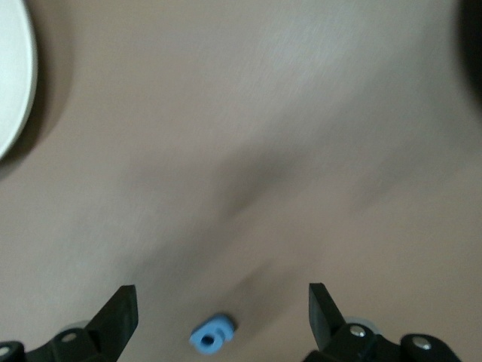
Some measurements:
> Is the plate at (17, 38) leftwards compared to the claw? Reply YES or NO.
YES
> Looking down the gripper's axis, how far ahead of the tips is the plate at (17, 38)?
4.6 cm
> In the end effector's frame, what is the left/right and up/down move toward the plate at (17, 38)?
13.7 cm left, 15.1 cm up
